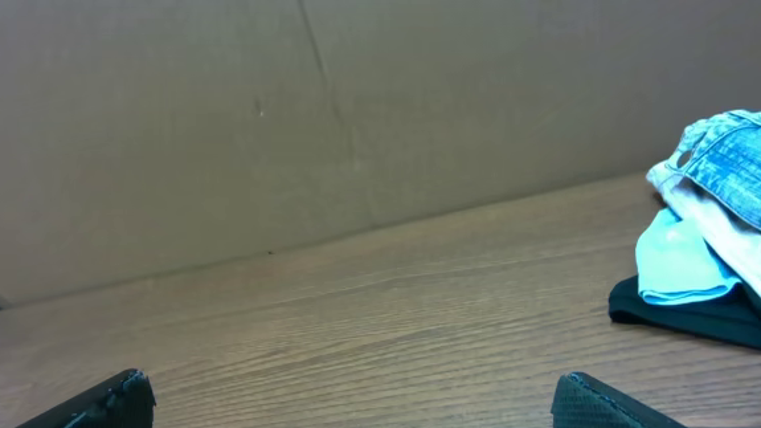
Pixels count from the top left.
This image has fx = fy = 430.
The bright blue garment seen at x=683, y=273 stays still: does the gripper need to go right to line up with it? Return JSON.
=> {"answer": true}
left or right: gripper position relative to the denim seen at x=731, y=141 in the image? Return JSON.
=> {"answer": "left"}
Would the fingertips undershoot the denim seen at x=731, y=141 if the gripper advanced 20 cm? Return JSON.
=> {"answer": true}
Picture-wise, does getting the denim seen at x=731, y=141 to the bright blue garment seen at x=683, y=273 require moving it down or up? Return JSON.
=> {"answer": "down"}
